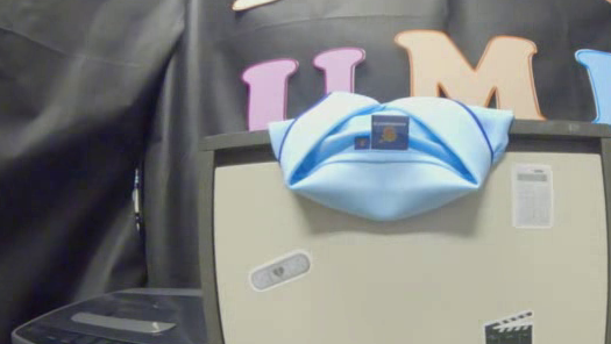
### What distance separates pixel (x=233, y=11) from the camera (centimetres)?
97.9 cm.

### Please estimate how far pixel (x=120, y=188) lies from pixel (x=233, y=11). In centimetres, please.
59.5 cm.

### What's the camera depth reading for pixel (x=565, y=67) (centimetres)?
72.7 cm.

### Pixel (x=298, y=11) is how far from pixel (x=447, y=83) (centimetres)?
44.8 cm.

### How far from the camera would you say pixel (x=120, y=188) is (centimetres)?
87.4 cm.

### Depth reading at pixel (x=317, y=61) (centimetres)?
88.1 cm.

